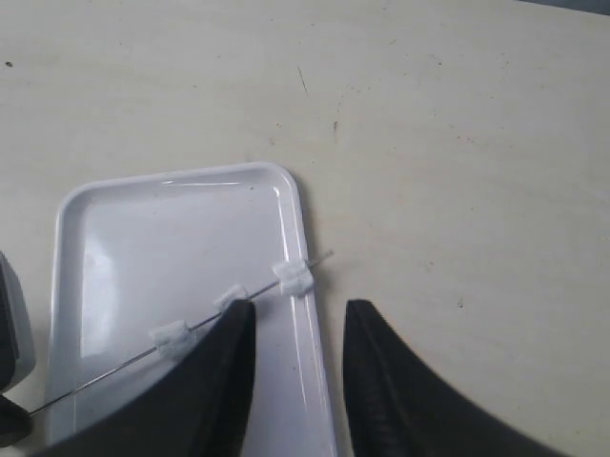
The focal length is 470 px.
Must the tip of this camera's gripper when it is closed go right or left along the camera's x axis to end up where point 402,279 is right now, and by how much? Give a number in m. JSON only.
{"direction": "right", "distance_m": 0.080}

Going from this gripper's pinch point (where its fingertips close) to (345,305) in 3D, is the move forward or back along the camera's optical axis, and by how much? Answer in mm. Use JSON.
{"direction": "forward", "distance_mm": 248}

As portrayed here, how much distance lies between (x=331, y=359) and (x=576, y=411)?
179mm

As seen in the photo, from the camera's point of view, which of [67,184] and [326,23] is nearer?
[67,184]

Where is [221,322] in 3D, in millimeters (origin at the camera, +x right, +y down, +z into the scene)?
(-18, 25, 101)

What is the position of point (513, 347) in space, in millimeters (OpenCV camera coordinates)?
(158, 105, 356)

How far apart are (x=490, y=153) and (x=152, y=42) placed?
335mm

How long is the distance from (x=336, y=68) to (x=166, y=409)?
0.42 metres

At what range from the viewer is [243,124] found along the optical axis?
16.80 inches

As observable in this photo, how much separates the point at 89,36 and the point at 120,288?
0.26 metres

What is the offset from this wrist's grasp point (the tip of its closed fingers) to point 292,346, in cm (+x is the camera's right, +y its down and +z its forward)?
(-0.8, 7.2, 23.5)

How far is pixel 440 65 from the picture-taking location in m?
0.45

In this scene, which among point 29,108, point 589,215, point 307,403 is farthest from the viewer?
point 29,108

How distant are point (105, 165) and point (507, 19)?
406mm

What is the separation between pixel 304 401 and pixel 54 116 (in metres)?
0.33

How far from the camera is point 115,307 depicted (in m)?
0.37

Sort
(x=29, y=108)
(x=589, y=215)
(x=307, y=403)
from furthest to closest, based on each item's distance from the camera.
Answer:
(x=29, y=108), (x=589, y=215), (x=307, y=403)

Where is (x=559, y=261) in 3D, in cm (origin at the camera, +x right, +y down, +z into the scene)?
(20.6, 4.3, 38.0)

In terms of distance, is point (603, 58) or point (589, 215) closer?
point (589, 215)

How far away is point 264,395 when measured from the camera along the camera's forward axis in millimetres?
343

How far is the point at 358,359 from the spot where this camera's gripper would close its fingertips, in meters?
0.03

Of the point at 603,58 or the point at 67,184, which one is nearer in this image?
the point at 67,184

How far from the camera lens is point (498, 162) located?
1.352ft

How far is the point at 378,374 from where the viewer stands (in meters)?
0.08

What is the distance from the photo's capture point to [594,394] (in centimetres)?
34.4

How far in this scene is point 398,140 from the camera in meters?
0.42

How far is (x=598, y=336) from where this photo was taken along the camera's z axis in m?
0.36
